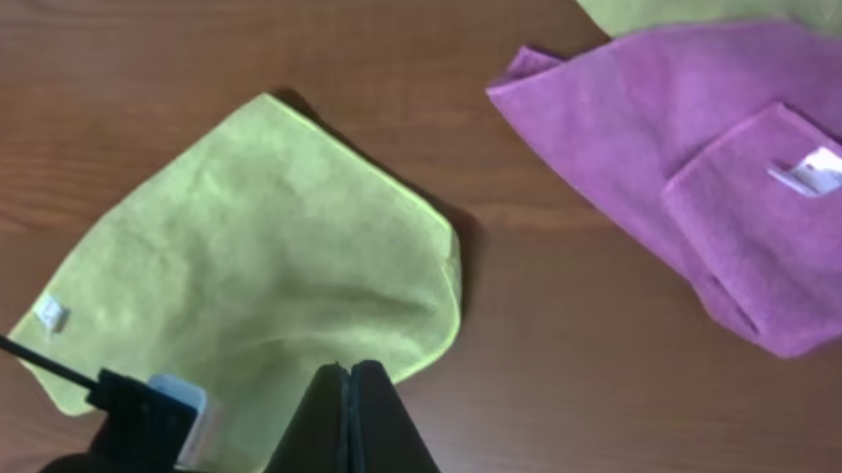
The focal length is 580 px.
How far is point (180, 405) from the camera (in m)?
0.318
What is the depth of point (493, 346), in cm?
37.6
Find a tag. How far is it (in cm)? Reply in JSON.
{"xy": [823, 171], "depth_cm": 30.2}
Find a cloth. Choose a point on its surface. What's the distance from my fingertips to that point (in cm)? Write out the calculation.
Where the fingertips would meet: pixel (341, 406), depth ≈ 9.5 cm
Cloth: pixel (692, 111), depth ≈ 33.3 cm
Ahead = object depth − fingertip depth = 33.3 − 9.5 = 23.8 cm
Right of the fingertips ≈ 20.2 cm
Down from the fingertips ≈ -8.1 cm
Total distance = √(ahead² + right² + down²) = √(23.8² + 20.2² + (-8.1)²) = 32.3 cm
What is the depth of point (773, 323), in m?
0.298
